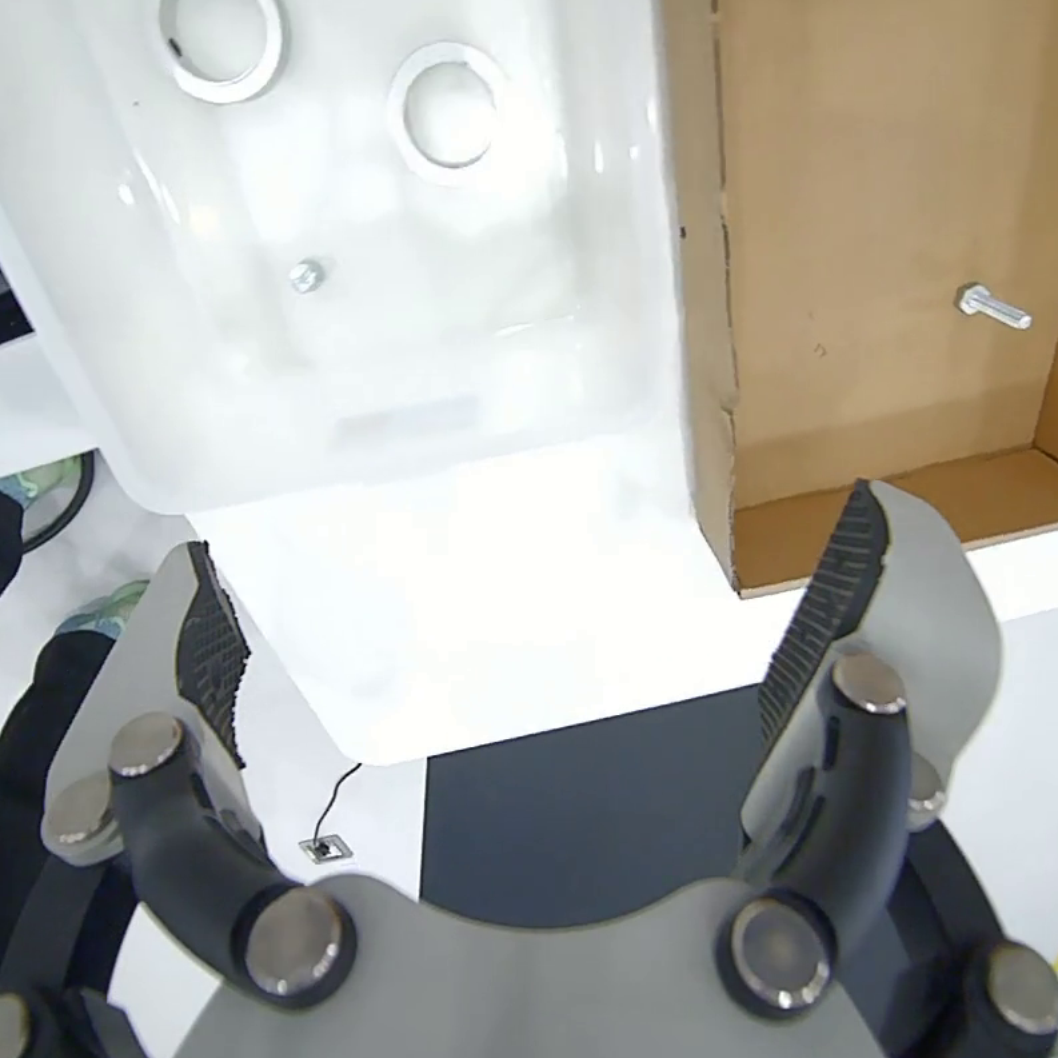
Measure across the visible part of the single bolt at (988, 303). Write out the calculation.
Real size: about 3.6 cm
Edges: (957, 295), (1032, 316)
Size in pixels = sqrt((1032 - 957)^2 + (316 - 295)^2) = 78 px
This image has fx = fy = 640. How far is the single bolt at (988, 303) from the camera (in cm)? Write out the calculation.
Depth = focal length * real size / size in pixels = 640 * 3.6 / 78 = 29.5 cm
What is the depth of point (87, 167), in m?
0.248
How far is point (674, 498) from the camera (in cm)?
36.7
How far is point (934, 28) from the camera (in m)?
0.248
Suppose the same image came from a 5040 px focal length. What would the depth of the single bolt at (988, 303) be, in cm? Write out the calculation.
Depth = focal length * real size / size in pixels = 5040 * 3.6 / 78 = 232.6 cm
